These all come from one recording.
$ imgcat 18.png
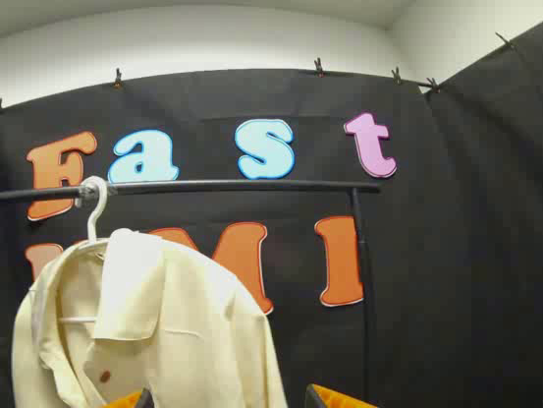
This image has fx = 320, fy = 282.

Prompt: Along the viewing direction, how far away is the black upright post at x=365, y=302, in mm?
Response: About 486 millimeters.

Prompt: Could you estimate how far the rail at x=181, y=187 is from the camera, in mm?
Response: About 428 millimeters.

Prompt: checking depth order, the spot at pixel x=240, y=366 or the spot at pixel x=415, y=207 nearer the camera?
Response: The spot at pixel x=240, y=366.

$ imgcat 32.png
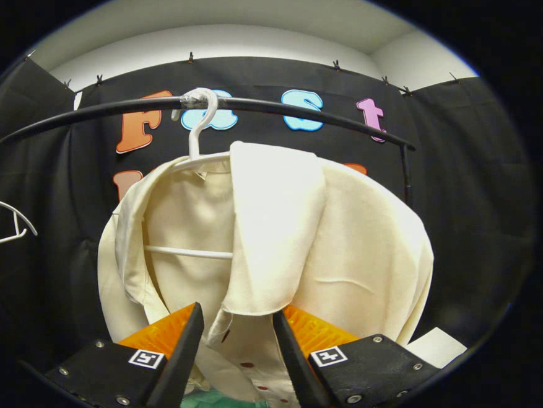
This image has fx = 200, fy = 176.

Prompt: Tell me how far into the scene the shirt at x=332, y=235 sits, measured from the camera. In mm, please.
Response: About 139 millimeters.

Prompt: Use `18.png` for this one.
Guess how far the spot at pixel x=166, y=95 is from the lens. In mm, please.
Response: About 1127 millimeters.

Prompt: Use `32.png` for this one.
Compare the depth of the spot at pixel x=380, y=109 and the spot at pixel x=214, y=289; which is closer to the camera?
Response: The spot at pixel x=214, y=289.

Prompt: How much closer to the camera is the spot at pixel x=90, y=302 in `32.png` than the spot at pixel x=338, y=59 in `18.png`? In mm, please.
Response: 1025 millimeters.

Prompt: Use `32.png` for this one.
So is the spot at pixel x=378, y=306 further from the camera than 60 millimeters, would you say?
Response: Yes.

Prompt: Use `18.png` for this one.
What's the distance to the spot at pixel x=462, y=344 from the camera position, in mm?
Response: About 966 millimeters.

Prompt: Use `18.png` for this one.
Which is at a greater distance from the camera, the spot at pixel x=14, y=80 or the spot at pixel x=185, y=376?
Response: The spot at pixel x=14, y=80.

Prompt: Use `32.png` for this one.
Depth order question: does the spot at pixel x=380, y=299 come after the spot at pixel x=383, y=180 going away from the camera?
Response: No.

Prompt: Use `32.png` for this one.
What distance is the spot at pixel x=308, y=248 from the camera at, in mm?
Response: About 132 millimeters.

